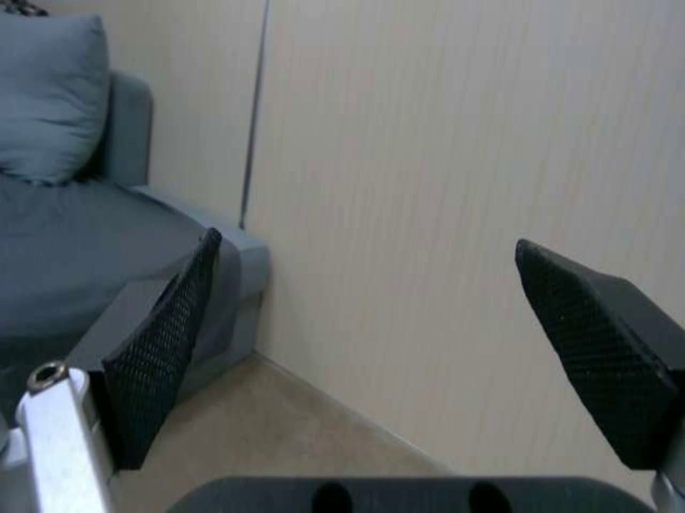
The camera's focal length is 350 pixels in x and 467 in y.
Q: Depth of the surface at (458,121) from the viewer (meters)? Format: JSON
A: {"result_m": 0.834}
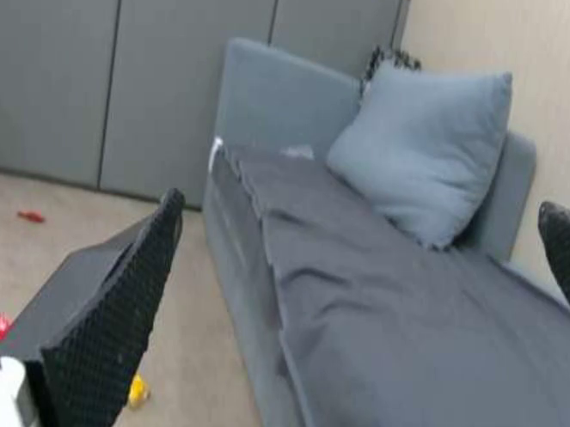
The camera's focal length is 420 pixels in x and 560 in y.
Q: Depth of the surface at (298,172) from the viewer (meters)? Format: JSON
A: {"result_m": 1.291}
